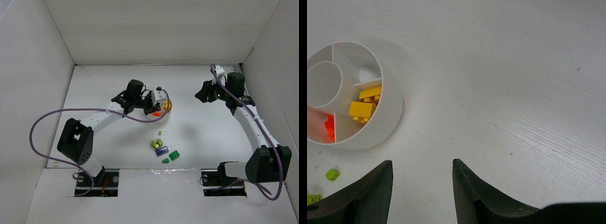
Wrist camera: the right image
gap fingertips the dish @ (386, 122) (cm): 17
